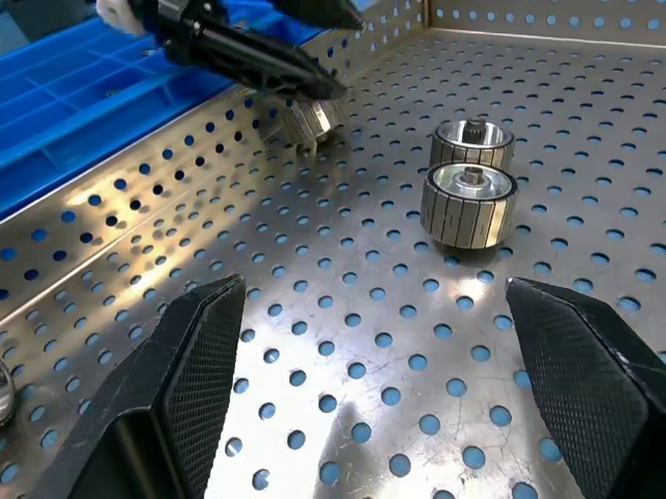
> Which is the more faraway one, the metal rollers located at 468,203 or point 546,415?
The metal rollers located at 468,203.
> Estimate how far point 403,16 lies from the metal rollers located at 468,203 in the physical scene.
Approximately 24.0 cm.
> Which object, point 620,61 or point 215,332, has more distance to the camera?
Point 620,61.
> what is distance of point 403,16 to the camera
Approximately 31.8 cm.
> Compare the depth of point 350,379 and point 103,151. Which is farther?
Point 103,151.
